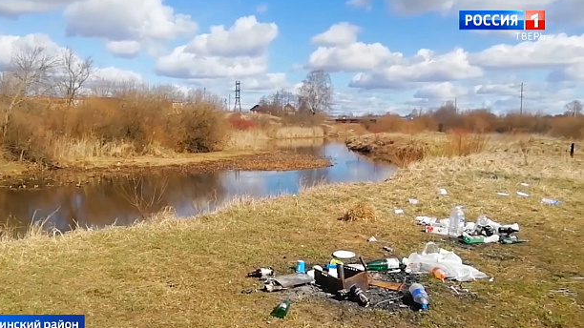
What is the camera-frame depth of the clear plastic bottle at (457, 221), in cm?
624.6
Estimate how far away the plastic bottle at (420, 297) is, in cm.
374.4
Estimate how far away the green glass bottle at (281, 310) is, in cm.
358.4
